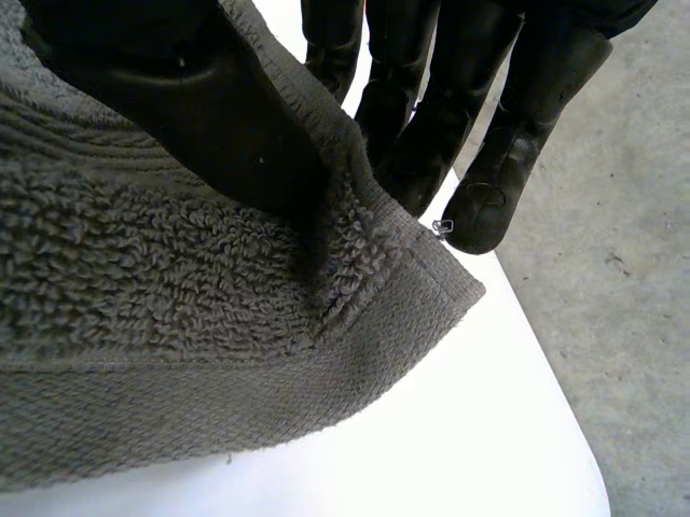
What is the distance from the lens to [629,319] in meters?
0.433

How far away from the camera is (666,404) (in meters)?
0.429

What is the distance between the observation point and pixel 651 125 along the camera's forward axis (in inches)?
15.59

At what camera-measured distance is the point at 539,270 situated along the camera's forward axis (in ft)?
1.550

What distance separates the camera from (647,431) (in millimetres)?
442

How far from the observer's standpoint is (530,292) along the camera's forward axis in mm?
481

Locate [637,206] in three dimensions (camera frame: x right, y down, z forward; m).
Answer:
(0.291, -0.048, 0.413)

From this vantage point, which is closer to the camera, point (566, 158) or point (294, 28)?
point (294, 28)

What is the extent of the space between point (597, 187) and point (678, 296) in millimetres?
129

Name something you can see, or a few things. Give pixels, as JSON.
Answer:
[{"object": "towel", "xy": [163, 292]}]

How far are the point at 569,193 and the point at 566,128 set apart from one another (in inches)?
2.62

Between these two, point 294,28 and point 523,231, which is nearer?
point 294,28

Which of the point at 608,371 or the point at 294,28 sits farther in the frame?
the point at 608,371

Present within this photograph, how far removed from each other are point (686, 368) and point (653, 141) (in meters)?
0.225

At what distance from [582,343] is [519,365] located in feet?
0.322

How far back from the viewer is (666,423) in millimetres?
432

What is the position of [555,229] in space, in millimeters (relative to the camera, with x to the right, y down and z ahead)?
(231, -27, 456)

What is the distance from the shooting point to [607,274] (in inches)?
17.22
